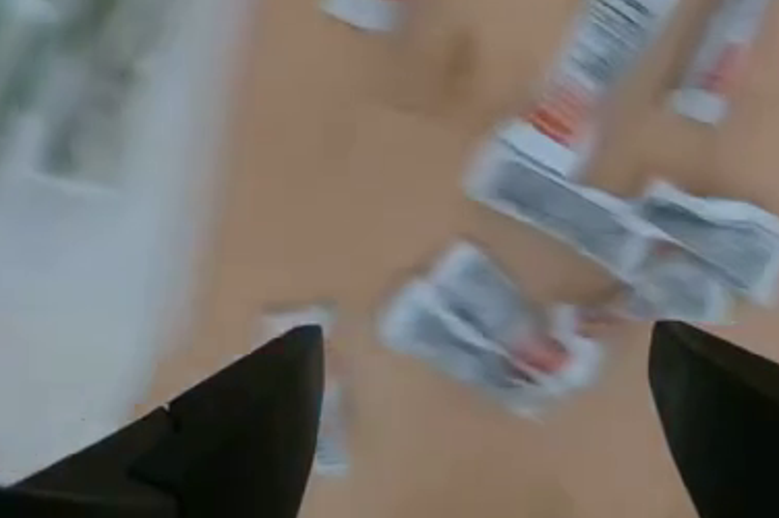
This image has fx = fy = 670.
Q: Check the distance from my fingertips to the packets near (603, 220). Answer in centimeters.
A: around 11.8cm
